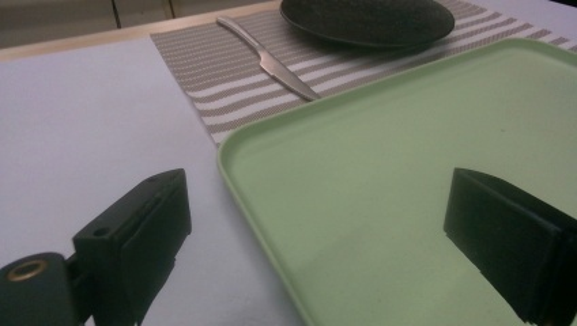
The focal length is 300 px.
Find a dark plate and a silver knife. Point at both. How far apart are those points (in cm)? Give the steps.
Dark plate: at (365, 23), depth ≈ 36.4 cm
Silver knife: at (271, 64), depth ≈ 30.2 cm
Gap across the image ≈ 13.3 cm
Depth gap = 36.4 - 30.2 = 6.2 cm
Straight-line distance = √(gap across the image² + depth gap²) = √(13.3² + 6.2²) = 14.7 cm
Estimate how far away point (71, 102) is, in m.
0.252
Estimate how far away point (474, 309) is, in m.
0.146
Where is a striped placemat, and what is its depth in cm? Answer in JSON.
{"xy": [237, 95], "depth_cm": 26.6}
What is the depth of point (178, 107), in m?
0.252
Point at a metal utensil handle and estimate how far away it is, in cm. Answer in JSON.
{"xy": [225, 21], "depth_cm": 37.4}
